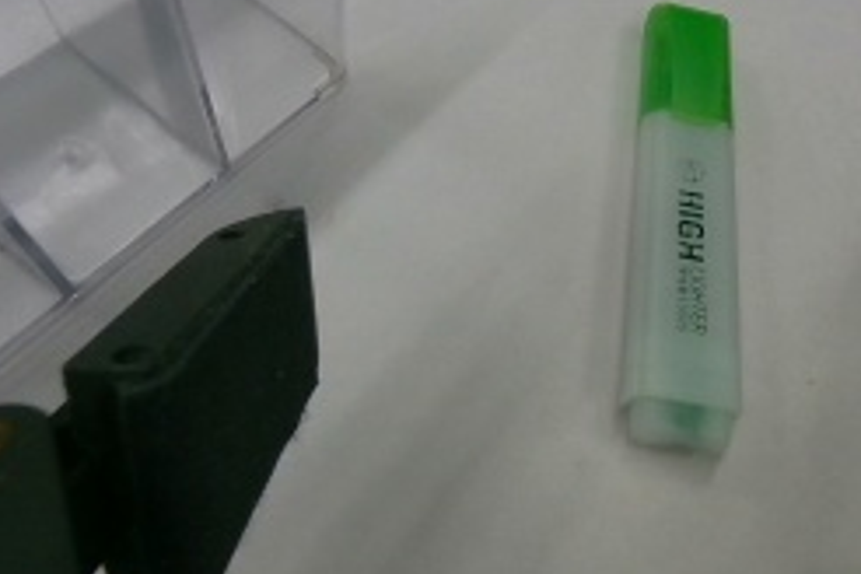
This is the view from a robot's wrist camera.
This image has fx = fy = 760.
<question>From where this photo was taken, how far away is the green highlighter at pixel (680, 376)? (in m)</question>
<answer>0.157</answer>
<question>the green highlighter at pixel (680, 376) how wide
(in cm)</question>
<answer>2.4</answer>
